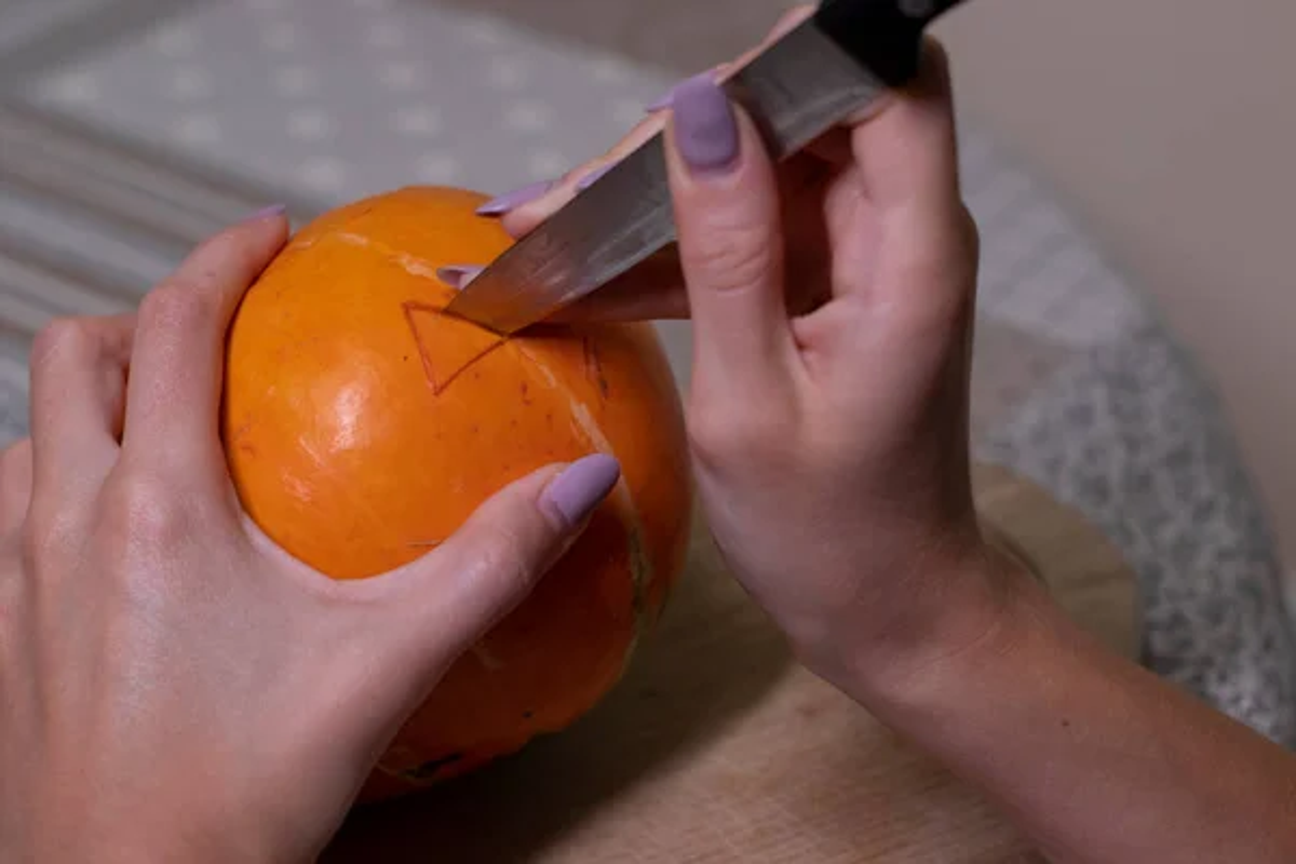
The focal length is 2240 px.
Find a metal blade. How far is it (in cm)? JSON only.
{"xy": [640, 189], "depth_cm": 55.6}
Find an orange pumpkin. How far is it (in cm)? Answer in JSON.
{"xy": [443, 443], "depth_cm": 60.7}
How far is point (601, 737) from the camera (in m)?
0.716
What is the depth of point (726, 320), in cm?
53.5
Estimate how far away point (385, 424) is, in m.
0.606
